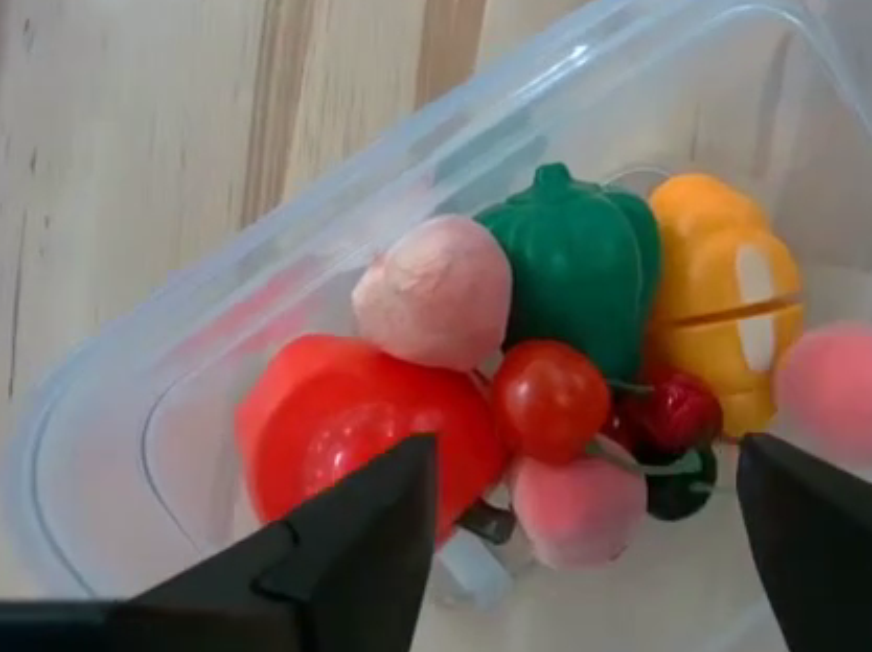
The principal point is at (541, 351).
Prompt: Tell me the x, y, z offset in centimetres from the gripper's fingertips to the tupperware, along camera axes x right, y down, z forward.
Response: 7.1, -9.9, 9.0

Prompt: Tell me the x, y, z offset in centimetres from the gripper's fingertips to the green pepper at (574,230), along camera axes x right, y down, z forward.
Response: -0.3, -4.5, 3.9

